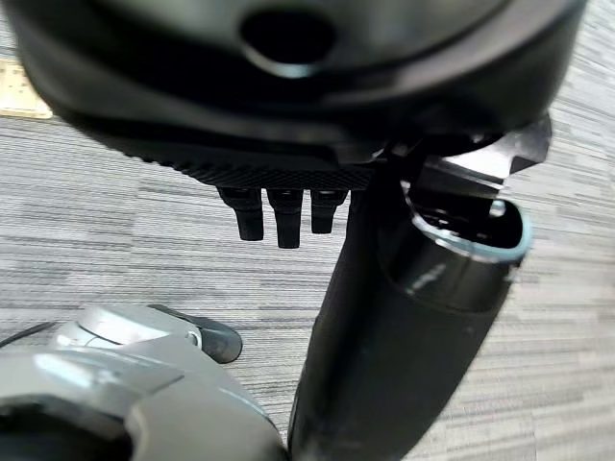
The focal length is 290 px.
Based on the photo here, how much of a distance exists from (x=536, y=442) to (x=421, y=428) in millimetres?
986

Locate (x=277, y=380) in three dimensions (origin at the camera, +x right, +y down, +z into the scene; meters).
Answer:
(-0.087, 0.270, 0.567)

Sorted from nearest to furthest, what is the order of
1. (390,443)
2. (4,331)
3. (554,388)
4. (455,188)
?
(455,188) → (390,443) → (4,331) → (554,388)

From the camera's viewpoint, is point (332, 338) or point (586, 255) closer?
point (332, 338)

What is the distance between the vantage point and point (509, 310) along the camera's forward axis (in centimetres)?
79.1

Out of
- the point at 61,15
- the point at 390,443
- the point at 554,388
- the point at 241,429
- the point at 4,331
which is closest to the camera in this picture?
the point at 61,15

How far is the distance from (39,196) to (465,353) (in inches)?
26.90

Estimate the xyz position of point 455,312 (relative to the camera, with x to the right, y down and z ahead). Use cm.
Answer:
(3.0, 1.6, 6.5)

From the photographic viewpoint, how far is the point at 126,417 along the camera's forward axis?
0.098 meters

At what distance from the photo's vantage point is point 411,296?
0.066 metres

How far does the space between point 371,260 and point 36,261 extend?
2.129 feet

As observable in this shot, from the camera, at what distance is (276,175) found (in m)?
0.083

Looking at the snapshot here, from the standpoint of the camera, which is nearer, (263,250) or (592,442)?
(263,250)

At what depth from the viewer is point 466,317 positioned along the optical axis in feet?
0.216

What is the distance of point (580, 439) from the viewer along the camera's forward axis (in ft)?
2.649

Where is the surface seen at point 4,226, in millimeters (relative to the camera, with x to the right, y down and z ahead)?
(-534, -27, 482)

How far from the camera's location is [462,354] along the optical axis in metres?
0.072

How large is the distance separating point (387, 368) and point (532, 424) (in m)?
0.984

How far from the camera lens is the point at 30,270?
19.17 inches

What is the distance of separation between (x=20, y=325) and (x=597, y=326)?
54.67 inches

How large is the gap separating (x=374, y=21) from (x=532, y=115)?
41 mm

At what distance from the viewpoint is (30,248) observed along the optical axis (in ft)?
1.607
